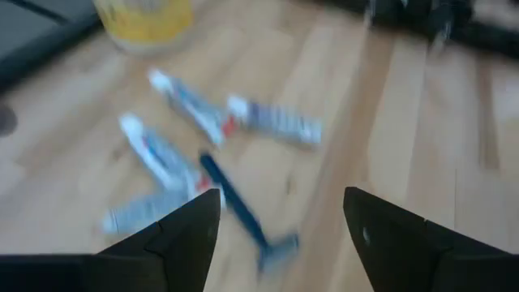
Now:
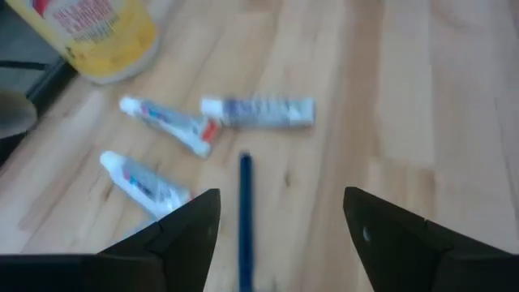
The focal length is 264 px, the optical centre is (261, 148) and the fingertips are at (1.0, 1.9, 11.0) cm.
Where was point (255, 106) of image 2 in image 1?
[276, 116]
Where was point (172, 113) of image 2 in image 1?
[199, 99]
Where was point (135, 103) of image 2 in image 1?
[166, 80]
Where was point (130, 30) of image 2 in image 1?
[172, 12]
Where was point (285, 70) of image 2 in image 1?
[302, 93]
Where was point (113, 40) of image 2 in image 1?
[155, 16]
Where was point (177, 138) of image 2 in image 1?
[197, 123]
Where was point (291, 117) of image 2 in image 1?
[304, 134]
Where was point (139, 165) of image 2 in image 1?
[156, 136]
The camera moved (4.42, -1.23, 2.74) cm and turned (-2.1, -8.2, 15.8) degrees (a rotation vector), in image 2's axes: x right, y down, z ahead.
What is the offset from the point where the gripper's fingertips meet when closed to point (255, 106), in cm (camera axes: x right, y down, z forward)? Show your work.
Same point in image 1: (276, 116)
Lens distortion: small
Corrected for the turn = (276, 116) rotated by (2.1, 8.2, -15.8) degrees = (303, 97)
Parallax in x = 303 - 255 = 48 px
Pixels from centre = 303 - 261 = 42 px
Depth = (focal length · move right - pixels from centre · move ahead) / parallax = (264 · 4.42 - 42 · 2.74) / 48 = (1166.88 - 115.08) / 48 = 1051.8 / 48 = 21.9 cm
Right of the camera = (x - centre x) · depth / focal length = (255 - 261) · 21.9 / 264 = -0.5 cm
Down from the camera = (y - centre y) · depth / focal length = (106 - 148) · 21.9 / 264 = -3.5 cm
From the fingertips = (right, down, depth) - fingertips = (-0.5, -3.5, 21.9) - (1.0, 1.9, 11.0) = (-1.5, -5.4, 10.9) cm
If I closed now, would that point be between the fingertips? no
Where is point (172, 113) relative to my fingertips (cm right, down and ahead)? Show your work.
Same point in image 1: (199, 99)
Lens distortion: small
Corrected for the turn = (199, 99) rotated by (2.1, 8.2, -15.8) degrees = (225, 104)
Parallax in x = 225 - 172 = 53 px
Pixels from centre = 225 - 261 = -36 px
Depth = (focal length · move right - pixels from centre · move ahead) / parallax = (264 · 4.42 - (-36) · 2.74) / 53 = (1166.88 - (-98.64)) / 53 = 1265.52 / 53 = 23.9 cm
Right of the camera = (x - centre x) · depth / focal length = (172 - 261) · 23.9 / 264 = -8.1 cm
Down from the camera = (y - centre y) · depth / focal length = (113 - 148) · 23.9 / 264 = -3.2 cm
From the fingertips = (right, down, depth) - fingertips = (-8.1, -3.2, 23.9) - (1.0, 1.9, 11.0) = (-9.1, -5.1, 12.9) cm
If I closed now, would that point be between the fingertips? no
